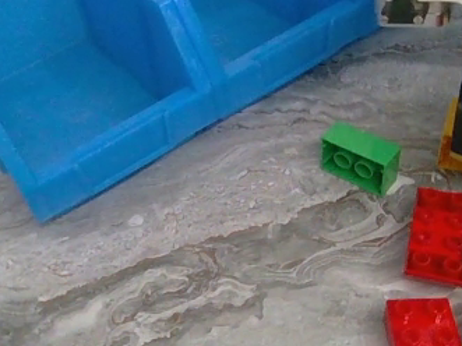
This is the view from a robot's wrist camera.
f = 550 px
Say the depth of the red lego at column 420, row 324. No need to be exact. 282 mm.
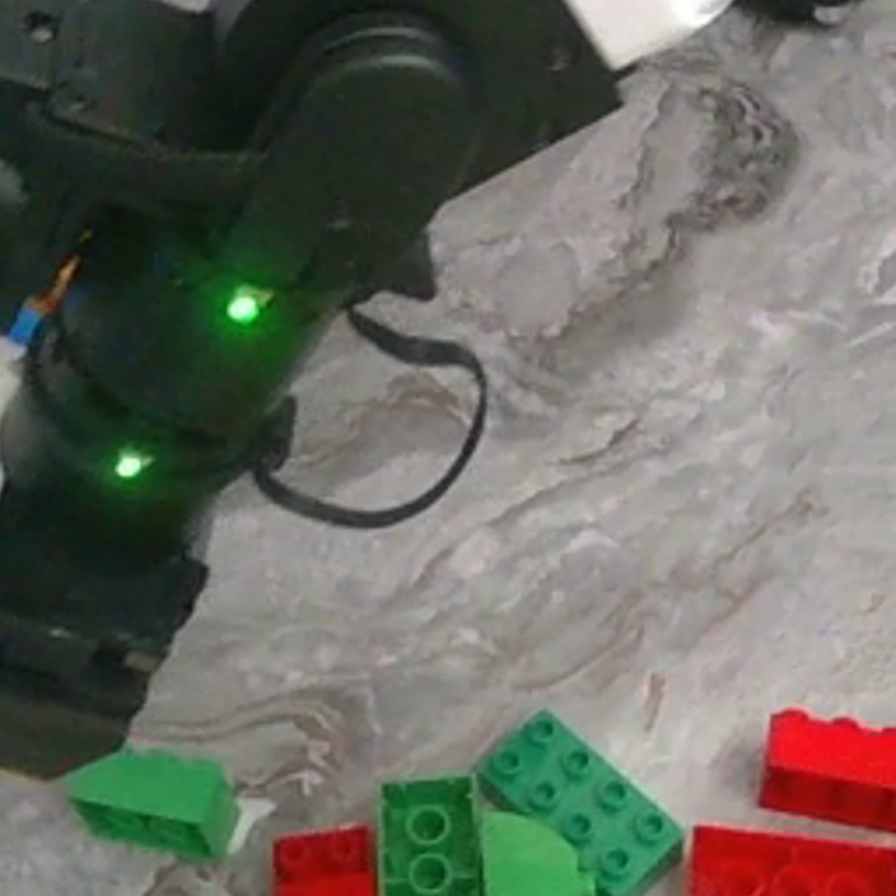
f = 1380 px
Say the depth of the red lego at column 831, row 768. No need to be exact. 428 mm.
